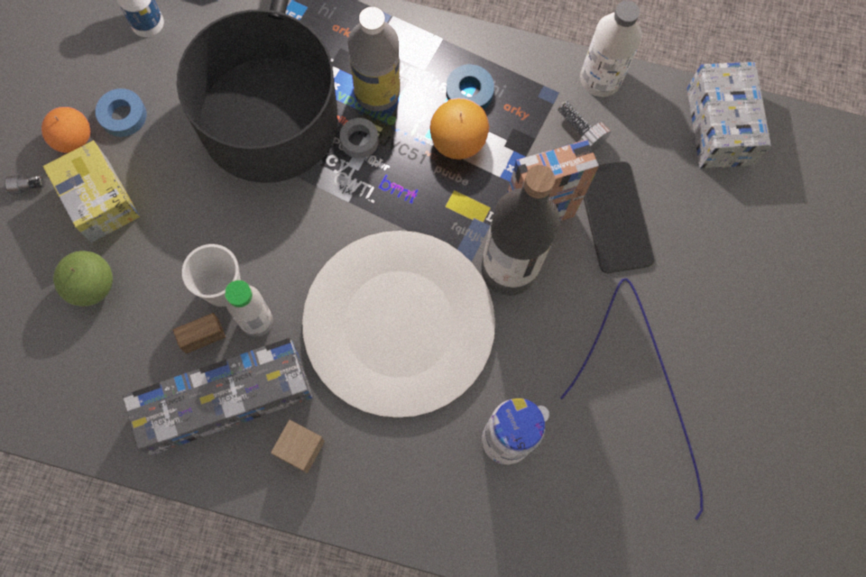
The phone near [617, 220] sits 48.2 in from the camera.
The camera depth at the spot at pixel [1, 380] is 45.3 in.
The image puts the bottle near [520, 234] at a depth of 39.5 in.
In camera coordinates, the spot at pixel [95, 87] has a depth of 50.1 in.
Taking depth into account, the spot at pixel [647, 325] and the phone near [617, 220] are 5.8 in apart.
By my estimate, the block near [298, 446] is 43.0 in from the camera.
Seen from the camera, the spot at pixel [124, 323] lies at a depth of 46.3 in.
